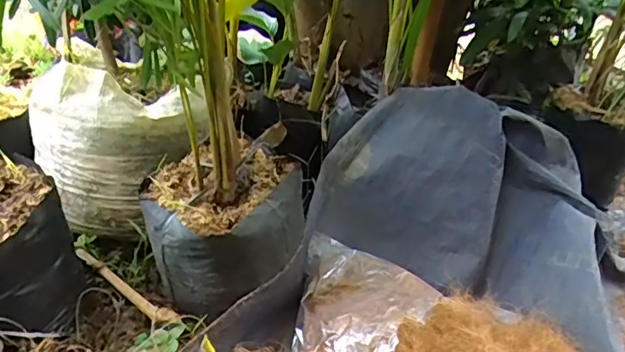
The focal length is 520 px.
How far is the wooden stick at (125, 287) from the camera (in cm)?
70.0
